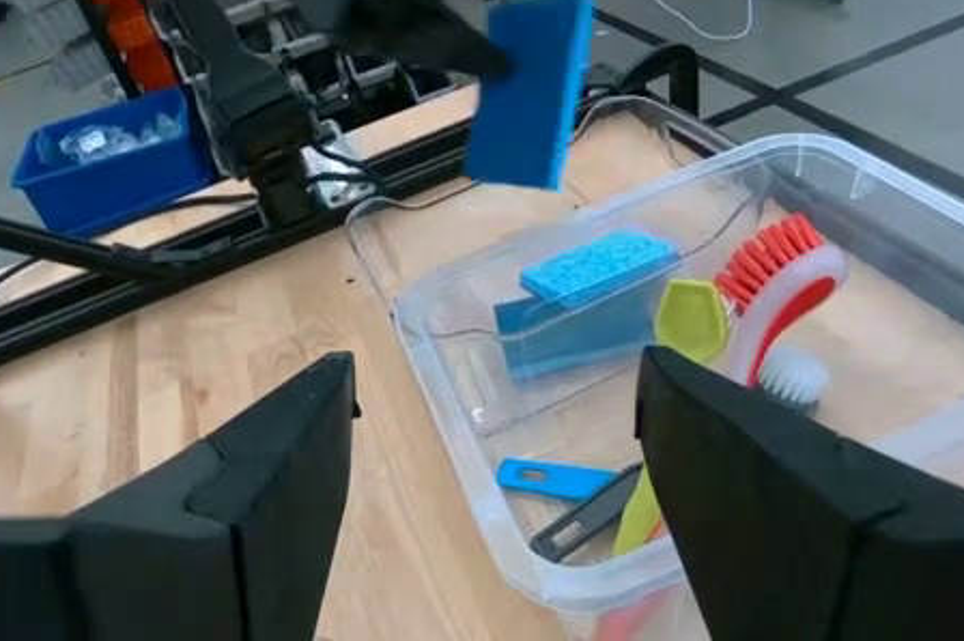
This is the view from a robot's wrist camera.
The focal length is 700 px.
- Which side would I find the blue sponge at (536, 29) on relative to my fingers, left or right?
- Right
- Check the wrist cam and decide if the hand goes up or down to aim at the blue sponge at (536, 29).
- Up
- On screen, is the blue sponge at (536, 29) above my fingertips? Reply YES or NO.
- YES
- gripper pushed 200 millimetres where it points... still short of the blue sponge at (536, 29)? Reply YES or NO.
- YES
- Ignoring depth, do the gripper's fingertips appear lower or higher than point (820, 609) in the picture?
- Higher
